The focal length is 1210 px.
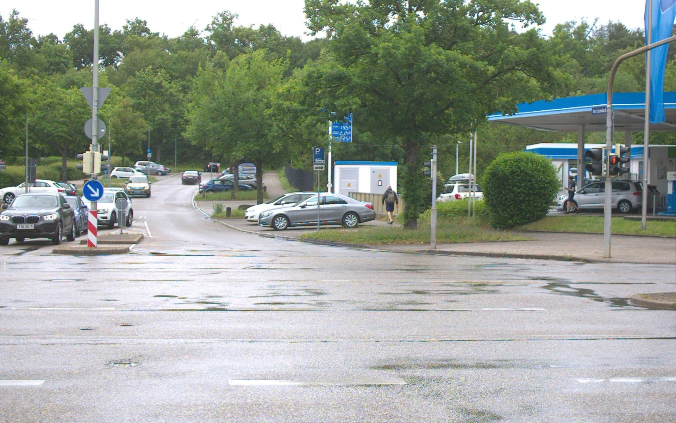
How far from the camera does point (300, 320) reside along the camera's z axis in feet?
51.4

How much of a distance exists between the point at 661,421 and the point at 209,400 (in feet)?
11.2

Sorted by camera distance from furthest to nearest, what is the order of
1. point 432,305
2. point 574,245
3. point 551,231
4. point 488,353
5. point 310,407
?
point 551,231
point 574,245
point 432,305
point 488,353
point 310,407

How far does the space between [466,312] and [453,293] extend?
3108 millimetres

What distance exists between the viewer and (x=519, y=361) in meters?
11.7

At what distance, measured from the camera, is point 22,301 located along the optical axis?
709 inches

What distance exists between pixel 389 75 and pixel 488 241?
6243 millimetres

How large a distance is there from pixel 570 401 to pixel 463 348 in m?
3.14

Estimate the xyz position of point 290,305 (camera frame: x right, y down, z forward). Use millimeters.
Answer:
(-671, 1446, 17921)

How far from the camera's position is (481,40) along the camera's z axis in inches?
1552

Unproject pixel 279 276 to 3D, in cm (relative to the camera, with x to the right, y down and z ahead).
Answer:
(-116, 139, 2453)

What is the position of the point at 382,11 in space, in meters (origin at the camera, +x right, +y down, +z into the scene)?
(1.64, -6.76, 41.94)

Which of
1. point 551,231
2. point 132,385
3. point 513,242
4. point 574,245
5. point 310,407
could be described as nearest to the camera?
point 310,407

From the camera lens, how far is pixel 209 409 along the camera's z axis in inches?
356

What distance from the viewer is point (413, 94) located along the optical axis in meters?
40.5

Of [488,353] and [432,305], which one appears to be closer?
[488,353]

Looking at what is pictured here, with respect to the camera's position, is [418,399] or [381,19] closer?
[418,399]

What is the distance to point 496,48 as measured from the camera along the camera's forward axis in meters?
40.7

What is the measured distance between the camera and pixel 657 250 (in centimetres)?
3439

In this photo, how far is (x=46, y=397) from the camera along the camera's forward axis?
9531 millimetres

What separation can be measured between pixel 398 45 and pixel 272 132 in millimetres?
27337

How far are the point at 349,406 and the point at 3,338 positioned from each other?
537 cm

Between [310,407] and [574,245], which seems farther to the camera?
[574,245]
